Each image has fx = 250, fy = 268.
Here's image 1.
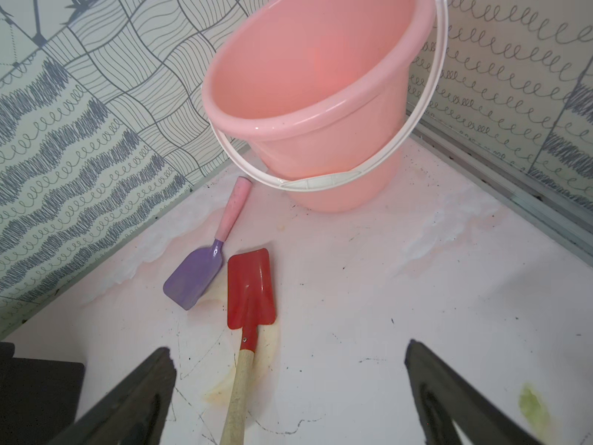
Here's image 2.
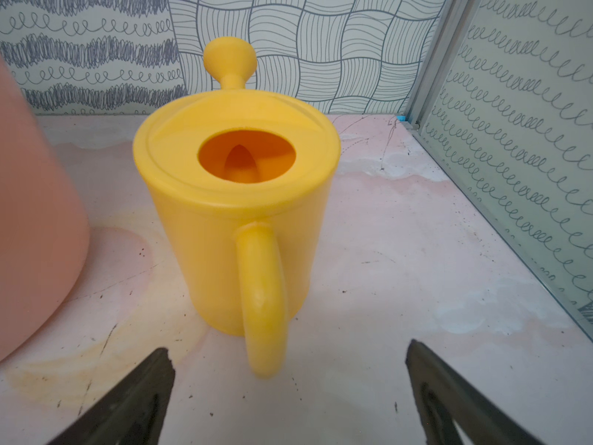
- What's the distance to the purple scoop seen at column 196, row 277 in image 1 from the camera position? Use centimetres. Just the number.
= 35.9
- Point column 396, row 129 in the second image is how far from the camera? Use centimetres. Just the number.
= 39.0
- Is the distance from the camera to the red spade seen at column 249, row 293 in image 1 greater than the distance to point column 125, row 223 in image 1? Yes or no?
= No.
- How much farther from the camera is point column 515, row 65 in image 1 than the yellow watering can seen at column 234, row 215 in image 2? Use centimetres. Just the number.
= 17.3
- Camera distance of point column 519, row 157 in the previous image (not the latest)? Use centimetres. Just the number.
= 32.5
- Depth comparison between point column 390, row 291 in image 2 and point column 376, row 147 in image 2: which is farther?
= point column 376, row 147 in image 2
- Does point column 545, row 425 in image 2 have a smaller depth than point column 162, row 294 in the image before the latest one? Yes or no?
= Yes.
